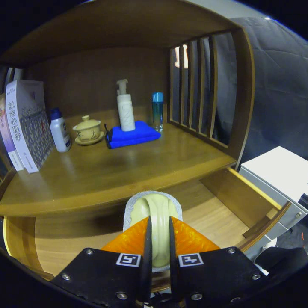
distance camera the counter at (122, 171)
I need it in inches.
9.5 inches
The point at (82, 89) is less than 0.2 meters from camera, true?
no
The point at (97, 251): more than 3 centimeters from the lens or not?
yes
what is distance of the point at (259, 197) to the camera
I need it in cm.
18.3 centimeters
